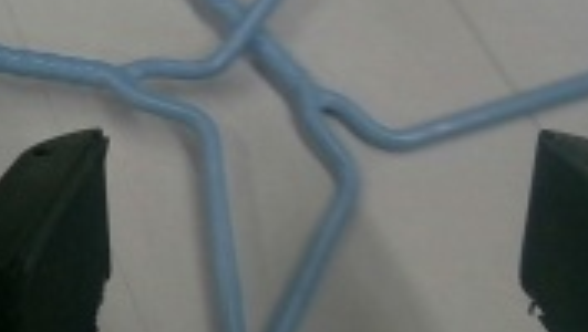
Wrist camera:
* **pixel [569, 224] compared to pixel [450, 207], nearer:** pixel [569, 224]
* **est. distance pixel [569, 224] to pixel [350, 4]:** 8.8 centimetres
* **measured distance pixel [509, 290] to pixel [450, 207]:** 2.0 centimetres
